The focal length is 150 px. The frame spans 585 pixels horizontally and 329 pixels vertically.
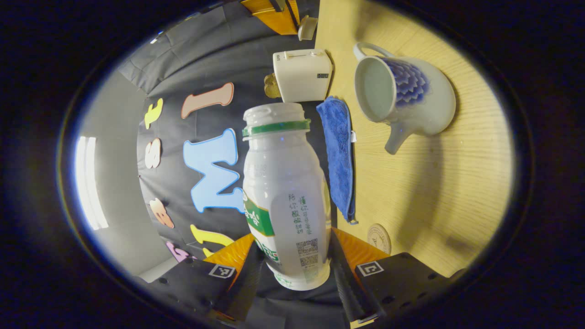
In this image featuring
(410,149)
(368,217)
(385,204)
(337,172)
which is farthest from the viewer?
(337,172)

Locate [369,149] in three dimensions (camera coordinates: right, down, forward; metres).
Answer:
(0.153, -0.040, 0.265)

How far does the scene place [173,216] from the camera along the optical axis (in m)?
0.633

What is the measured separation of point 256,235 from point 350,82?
364mm

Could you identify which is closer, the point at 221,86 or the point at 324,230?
the point at 324,230

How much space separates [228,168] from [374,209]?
54.4 centimetres

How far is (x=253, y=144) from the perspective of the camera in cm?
8.0

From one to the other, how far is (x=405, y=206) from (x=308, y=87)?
0.440 metres

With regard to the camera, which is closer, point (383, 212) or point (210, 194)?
point (383, 212)

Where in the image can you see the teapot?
(402, 103)

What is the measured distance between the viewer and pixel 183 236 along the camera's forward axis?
0.643 metres

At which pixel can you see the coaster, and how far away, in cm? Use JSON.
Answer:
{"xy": [378, 237], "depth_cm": 23.5}

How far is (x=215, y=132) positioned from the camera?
1.826 ft

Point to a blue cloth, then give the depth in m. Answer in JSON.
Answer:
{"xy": [338, 155], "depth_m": 0.367}

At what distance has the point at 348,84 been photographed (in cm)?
28.1

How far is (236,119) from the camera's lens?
0.539 m

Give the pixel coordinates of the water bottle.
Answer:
(285, 192)

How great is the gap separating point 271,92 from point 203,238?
0.896m

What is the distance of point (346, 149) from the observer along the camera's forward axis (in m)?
0.338

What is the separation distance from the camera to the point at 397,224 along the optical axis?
0.577ft

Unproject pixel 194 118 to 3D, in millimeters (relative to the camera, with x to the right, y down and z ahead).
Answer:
(-487, -269, 560)
